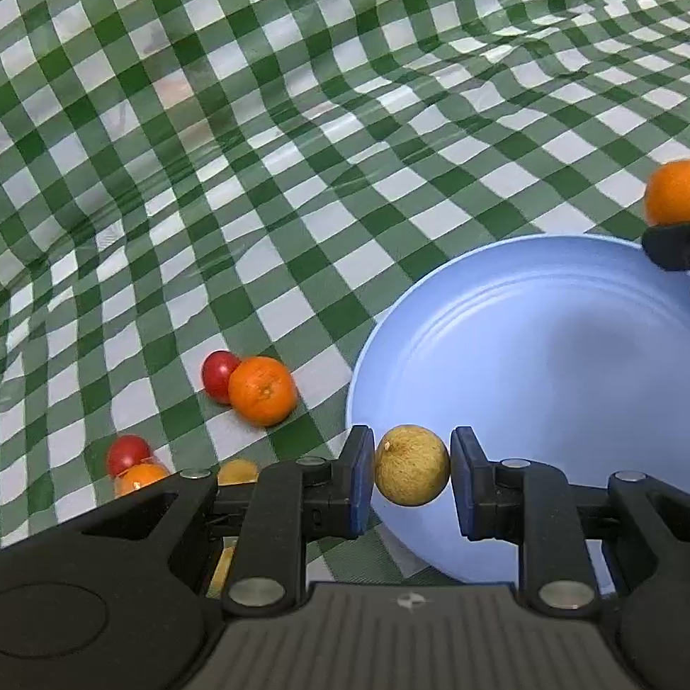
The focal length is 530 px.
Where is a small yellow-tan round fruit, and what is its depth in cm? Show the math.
Location: (411, 465)
Endpoints: (412, 425), (412, 507)
Span in the image = 507 - 425 = 82 px
Actual span ≈ 2.4 cm
Depth = focal length × actual span / span in the image = 530 × 2.4 / 82 = 15.5 cm
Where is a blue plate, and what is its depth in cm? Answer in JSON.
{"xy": [557, 349], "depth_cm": 27.2}
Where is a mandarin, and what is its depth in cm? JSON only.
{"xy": [686, 192], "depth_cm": 17.4}
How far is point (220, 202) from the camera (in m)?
0.439
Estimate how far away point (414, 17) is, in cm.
52.9
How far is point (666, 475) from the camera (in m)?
0.211
